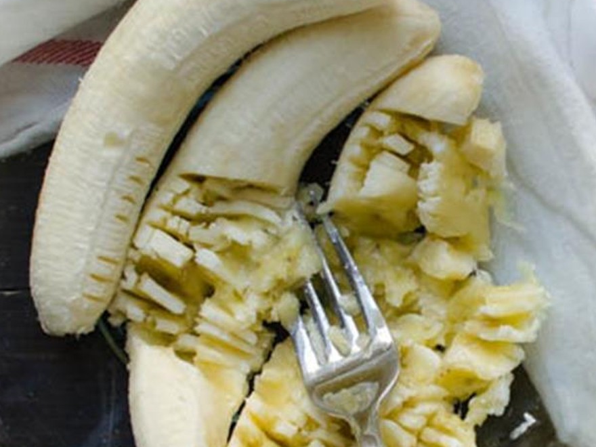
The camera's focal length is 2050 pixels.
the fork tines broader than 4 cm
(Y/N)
N
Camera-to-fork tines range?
60.5 cm
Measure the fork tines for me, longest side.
4.3 cm
